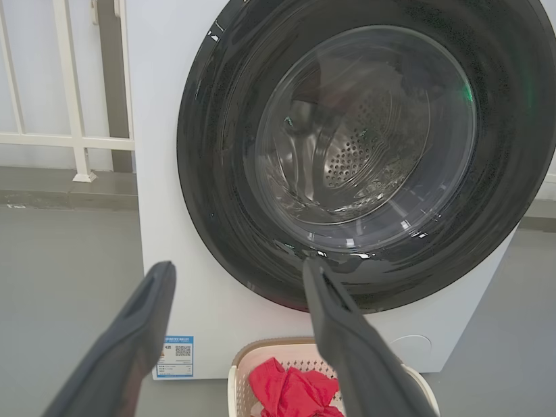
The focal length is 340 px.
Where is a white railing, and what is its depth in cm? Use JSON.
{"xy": [77, 141], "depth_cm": 116.4}
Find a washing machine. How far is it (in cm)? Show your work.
Pixel: (353, 99)
Endpoints: (137, 177), (543, 177)
Size in pixels = 543 - 137 = 406 px
True size ~ 51.1 cm
Distance = focal length * true size / size in pixels = 340 * 51.1 / 406 = 42.8 cm
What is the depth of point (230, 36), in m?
0.325
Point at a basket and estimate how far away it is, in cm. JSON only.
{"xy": [293, 351], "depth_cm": 56.2}
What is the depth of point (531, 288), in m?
0.959
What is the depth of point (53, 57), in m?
1.078
